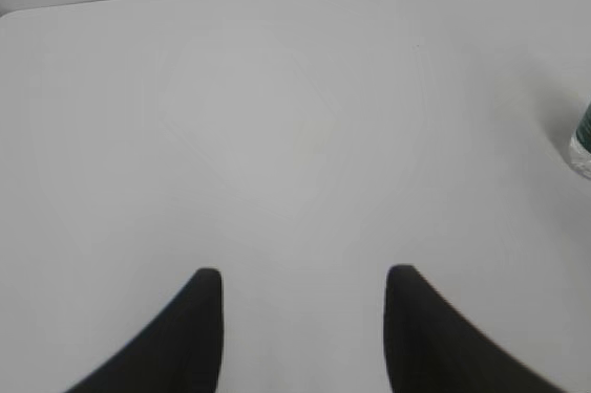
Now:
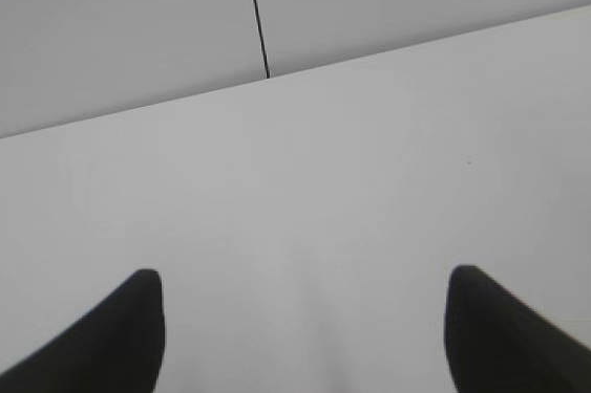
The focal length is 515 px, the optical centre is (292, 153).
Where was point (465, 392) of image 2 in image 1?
on the gripper
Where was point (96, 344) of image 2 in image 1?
on the gripper
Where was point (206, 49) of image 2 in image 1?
out of view
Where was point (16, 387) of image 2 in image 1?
on the gripper
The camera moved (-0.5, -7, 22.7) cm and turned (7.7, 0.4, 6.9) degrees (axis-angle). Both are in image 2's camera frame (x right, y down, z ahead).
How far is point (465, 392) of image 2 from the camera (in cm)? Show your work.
In image 1: it moves with the camera, so can't triangulate
Depth ~ 10.8 cm
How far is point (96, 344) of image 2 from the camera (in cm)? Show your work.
In image 1: it moves with the camera, so can't triangulate
Depth ~ 8.6 cm
